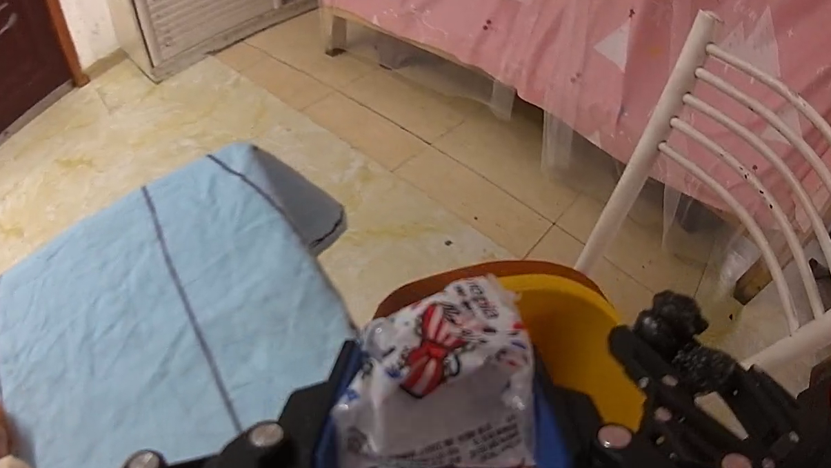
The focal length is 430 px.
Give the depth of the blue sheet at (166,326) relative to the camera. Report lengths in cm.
19.5 cm
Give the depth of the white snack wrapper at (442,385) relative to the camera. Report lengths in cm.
9.0 cm
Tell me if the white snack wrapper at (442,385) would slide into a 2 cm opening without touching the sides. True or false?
False
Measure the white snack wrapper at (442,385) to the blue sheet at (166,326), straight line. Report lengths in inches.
7.2 in
